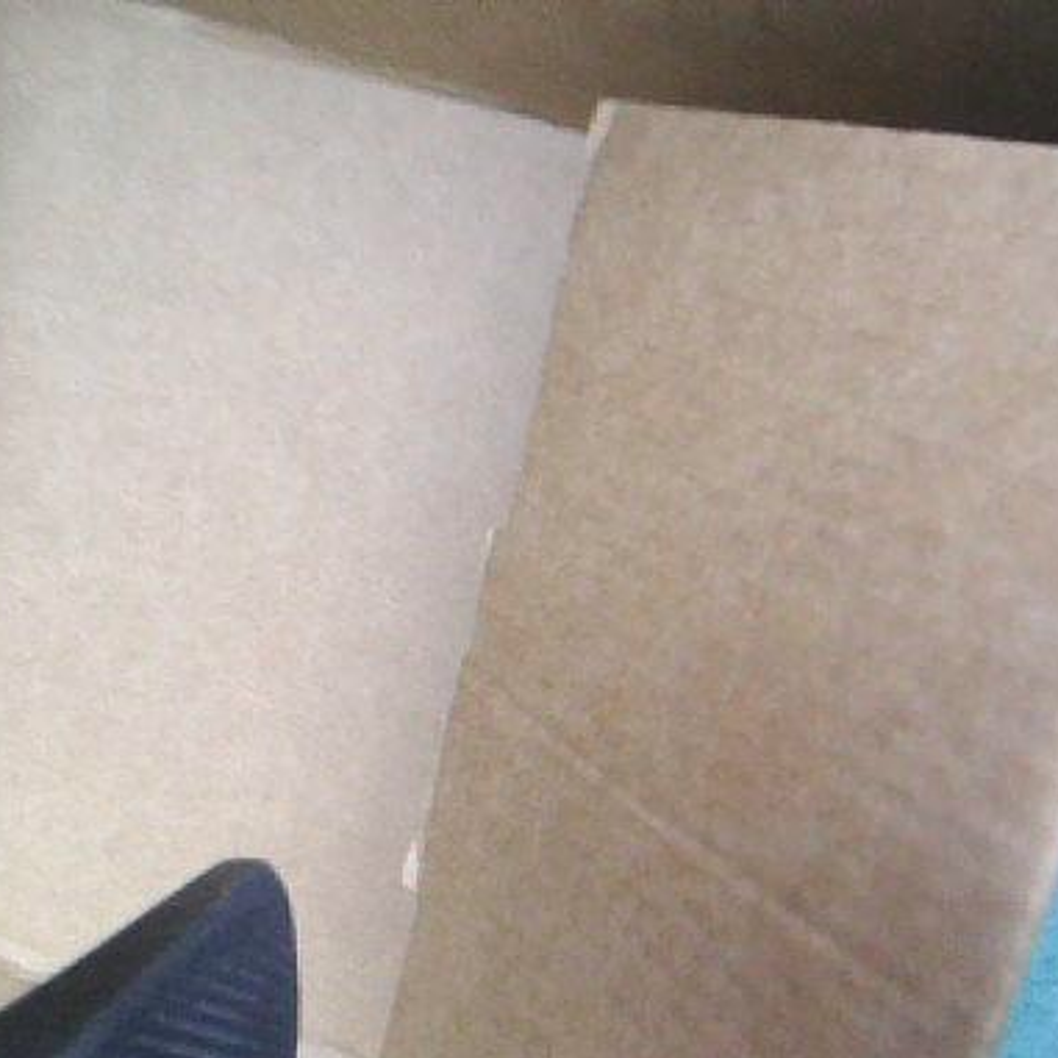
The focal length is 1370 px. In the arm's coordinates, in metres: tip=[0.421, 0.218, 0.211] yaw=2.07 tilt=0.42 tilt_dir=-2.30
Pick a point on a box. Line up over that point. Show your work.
Box: pixel (112, 681)
Where the gripper would land: (826, 804)
Gap right in the picture ≈ -0.139 m
Gap up in the picture ≈ 0.020 m
Picture right, in the arm's axes = (cos(yaw), sin(yaw)) = (cos(2.07), sin(2.07)) = (-0.479, 0.878)
Picture up, in the arm's axes = (-sin(yaw), cos(yaw)) = (-0.878, -0.479)
Move = gap right * picture right + gap up * picture up = -0.139 * (-0.479, 0.878) + 0.020 * (-0.878, -0.479) = (0.049, -0.132) m
New position = tip + move = (0.421, 0.218) + (0.049, -0.132) = (0.470, 0.086) m
Length of the move = sqrt(0.049^2 + (-0.132)^2) = 0.141 m
Lined up before moving (within 0.02 m)? 0.141 >= 0.02, so no
